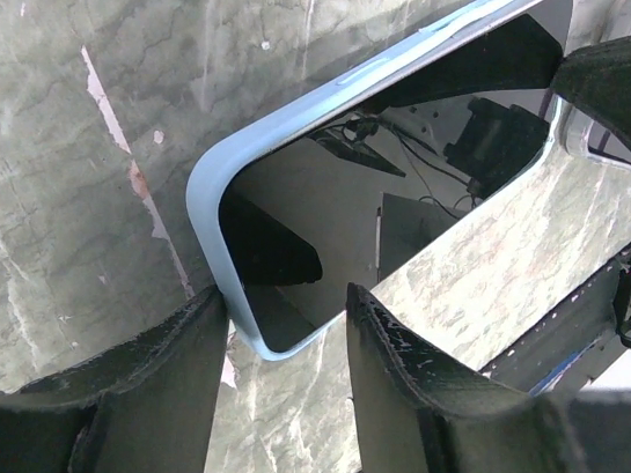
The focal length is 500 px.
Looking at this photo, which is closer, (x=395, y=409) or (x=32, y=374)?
(x=395, y=409)

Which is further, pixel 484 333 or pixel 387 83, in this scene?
pixel 484 333

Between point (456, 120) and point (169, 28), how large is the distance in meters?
0.094

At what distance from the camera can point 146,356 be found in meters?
0.087

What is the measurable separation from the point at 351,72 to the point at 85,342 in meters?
0.102

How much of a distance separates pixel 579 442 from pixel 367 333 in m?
0.071

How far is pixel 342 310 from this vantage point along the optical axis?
0.167 meters

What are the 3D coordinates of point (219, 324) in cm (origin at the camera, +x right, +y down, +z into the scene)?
(-2.4, 2.2, 12.7)

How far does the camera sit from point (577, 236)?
0.284m

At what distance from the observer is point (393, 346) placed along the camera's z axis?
9.4 cm

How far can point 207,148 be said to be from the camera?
13.1cm

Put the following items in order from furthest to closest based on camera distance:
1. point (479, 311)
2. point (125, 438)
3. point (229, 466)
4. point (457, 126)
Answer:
1. point (479, 311)
2. point (229, 466)
3. point (457, 126)
4. point (125, 438)

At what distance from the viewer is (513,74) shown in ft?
0.556

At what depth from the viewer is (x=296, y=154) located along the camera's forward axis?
0.417ft

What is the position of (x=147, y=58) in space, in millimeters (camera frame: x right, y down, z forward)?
(-38, -41, 113)

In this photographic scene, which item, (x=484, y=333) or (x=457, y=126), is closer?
(x=457, y=126)

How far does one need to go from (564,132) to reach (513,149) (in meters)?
0.056

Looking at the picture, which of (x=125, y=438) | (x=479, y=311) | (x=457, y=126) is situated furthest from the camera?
(x=479, y=311)

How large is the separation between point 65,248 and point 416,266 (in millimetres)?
134

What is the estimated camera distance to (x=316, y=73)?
0.141 meters

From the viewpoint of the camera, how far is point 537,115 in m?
0.191

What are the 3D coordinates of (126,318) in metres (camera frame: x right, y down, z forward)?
(-0.052, 0.023, 0.137)

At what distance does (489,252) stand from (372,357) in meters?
0.160
